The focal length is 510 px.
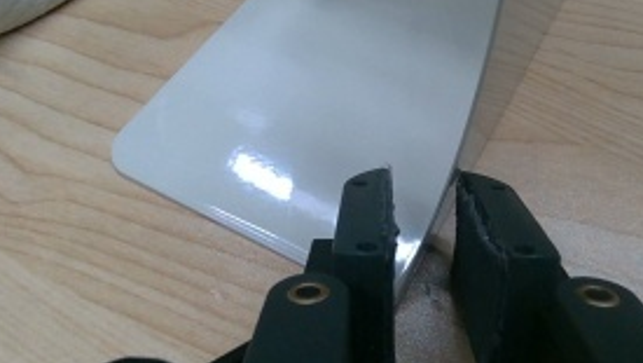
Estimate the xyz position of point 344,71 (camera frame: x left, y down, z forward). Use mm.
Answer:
(-7, -31, 143)

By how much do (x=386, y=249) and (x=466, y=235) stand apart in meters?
0.02

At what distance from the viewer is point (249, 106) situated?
0.460 ft

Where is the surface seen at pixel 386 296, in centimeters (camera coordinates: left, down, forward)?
(-1.0, 1.7, 7.5)

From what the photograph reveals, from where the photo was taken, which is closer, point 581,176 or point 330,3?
point 581,176

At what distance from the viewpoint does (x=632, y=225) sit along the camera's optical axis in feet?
0.35

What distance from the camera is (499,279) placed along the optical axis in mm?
71

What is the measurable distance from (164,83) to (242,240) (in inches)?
2.27

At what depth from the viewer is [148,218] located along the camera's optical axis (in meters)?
0.13

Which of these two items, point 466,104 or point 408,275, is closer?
point 408,275

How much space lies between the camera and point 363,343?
0.08 m

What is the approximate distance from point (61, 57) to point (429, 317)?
132 mm

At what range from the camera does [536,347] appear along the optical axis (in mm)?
72

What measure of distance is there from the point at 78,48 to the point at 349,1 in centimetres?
8.3

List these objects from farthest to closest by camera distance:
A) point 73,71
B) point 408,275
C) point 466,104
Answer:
point 73,71 > point 466,104 > point 408,275

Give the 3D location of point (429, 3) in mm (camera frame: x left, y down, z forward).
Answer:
(-33, -54, 154)

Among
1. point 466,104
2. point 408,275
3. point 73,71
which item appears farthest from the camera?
point 73,71

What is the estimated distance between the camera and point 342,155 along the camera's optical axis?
0.420 ft

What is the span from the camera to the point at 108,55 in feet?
0.52

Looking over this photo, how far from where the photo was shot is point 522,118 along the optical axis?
0.419ft

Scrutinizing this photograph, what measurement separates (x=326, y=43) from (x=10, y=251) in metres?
0.10

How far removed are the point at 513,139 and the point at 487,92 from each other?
0.62 inches

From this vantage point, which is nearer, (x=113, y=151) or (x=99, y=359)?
(x=99, y=359)
